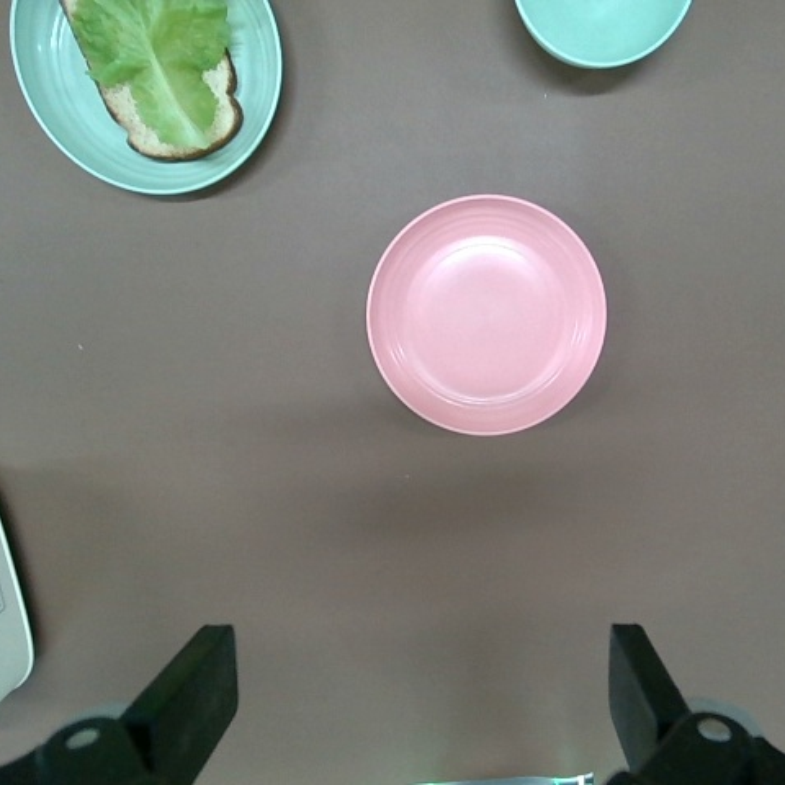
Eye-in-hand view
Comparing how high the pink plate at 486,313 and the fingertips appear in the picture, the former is higher.
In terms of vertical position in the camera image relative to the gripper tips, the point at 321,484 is further up.
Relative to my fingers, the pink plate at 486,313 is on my right.
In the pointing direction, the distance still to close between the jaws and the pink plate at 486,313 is 0.387 m.
